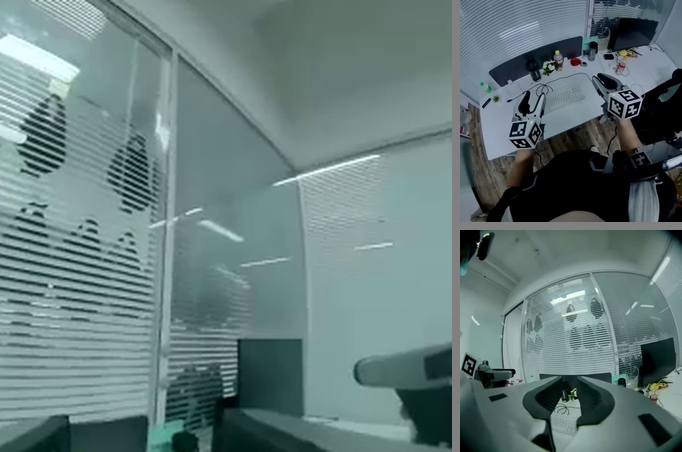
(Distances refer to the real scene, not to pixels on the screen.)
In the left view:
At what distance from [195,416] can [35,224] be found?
30.68 inches

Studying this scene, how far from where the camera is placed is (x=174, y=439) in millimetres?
599

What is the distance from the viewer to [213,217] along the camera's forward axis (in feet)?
3.695

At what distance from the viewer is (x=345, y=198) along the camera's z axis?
6.163 feet

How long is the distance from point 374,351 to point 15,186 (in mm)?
1810

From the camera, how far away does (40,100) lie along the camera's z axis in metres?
0.641

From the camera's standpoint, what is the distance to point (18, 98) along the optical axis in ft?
1.925

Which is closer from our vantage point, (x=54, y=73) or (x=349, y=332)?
(x=54, y=73)

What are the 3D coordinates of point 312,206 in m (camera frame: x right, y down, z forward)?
(0.575, -0.137, 1.983)

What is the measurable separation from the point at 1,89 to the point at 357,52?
221.6 centimetres

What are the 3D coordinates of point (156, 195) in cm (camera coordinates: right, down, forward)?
(-21.8, -9.9, 91.2)

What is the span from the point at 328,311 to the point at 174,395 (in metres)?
1.226

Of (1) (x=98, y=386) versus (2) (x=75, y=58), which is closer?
(1) (x=98, y=386)

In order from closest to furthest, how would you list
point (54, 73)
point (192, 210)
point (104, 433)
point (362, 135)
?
point (104, 433) → point (54, 73) → point (192, 210) → point (362, 135)

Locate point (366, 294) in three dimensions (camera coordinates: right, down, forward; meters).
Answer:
(0.822, 0.363, 1.649)

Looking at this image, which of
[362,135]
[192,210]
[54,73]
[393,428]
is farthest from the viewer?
[362,135]

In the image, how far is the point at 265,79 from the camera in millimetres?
1976

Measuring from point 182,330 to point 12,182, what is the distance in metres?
0.644

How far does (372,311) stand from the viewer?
5.243 feet

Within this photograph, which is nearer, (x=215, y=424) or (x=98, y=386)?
(x=98, y=386)

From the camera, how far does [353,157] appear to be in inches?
73.97

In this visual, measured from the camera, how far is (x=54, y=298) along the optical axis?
0.558 m

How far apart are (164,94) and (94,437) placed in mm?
1122
